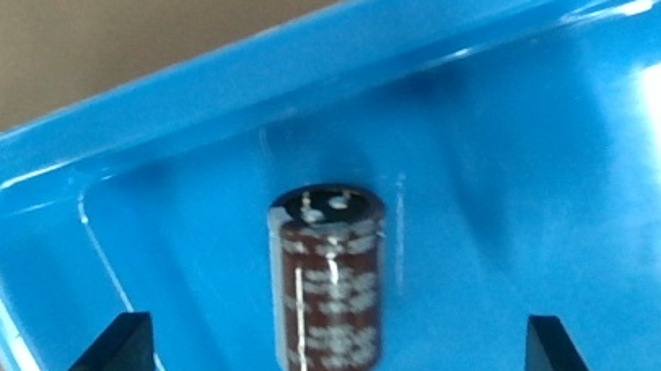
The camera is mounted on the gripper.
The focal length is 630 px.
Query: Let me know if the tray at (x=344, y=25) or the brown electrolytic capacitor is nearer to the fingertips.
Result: the brown electrolytic capacitor
